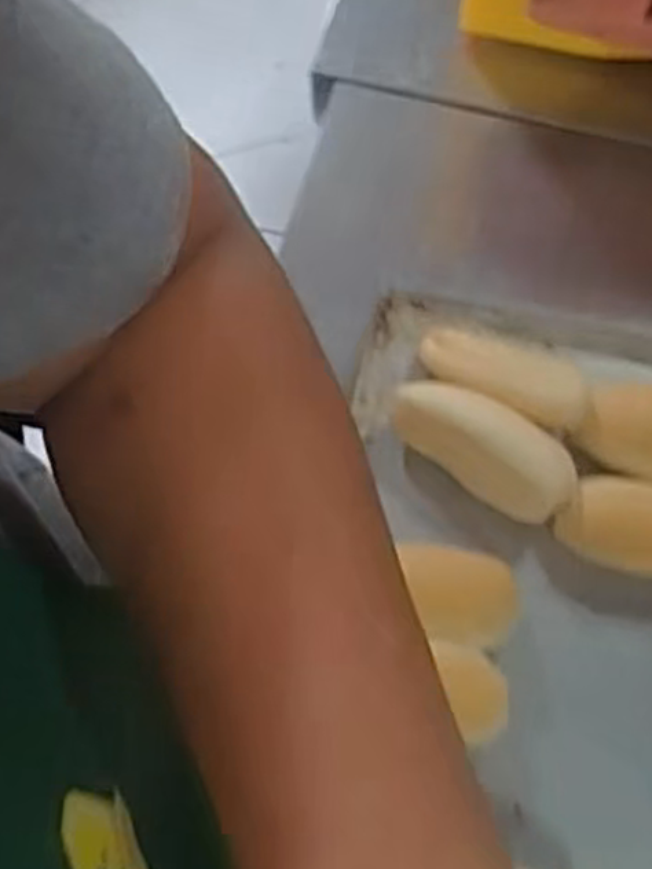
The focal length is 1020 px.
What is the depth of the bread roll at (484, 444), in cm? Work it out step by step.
Edges: (395, 388), (567, 502)
Actual size ≈ 9.2 cm
Size in pixels = √((567 − 395)² + (502 − 388)²) = 206 px
Distance = focal length × actual size ÷ size in pixels = 1020 × 9.2 ÷ 206 = 45.6 cm
